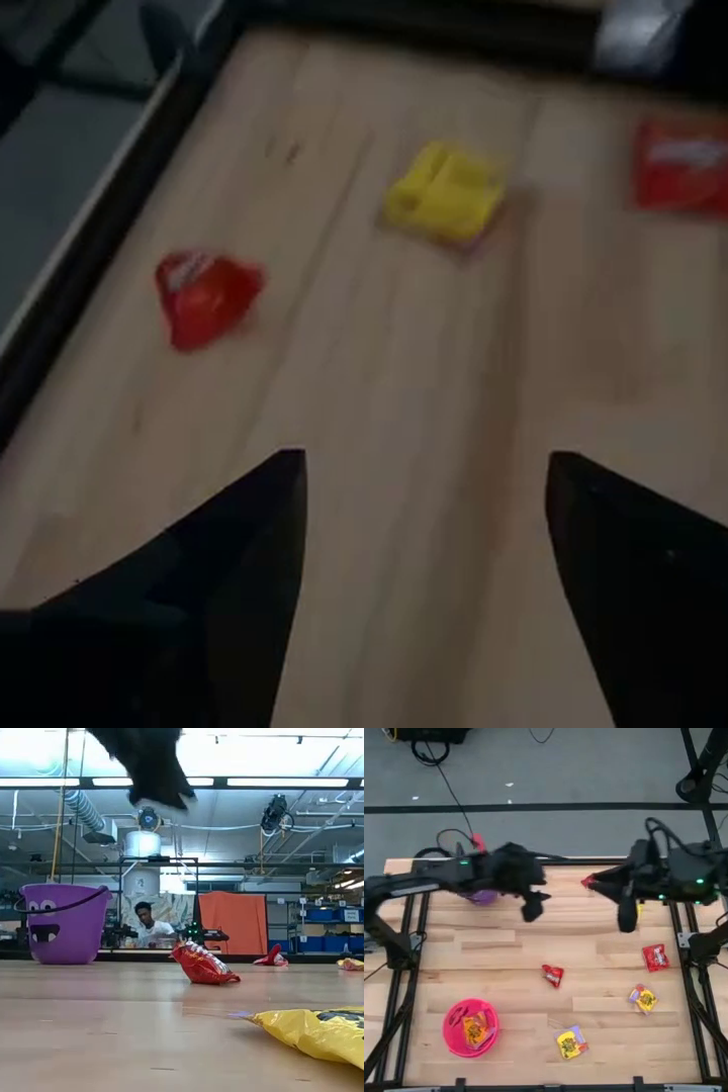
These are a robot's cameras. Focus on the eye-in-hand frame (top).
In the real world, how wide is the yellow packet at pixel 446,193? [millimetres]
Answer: 69 mm
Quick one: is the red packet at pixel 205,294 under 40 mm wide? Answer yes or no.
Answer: no
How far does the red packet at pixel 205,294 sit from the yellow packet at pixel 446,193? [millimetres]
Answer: 173 mm
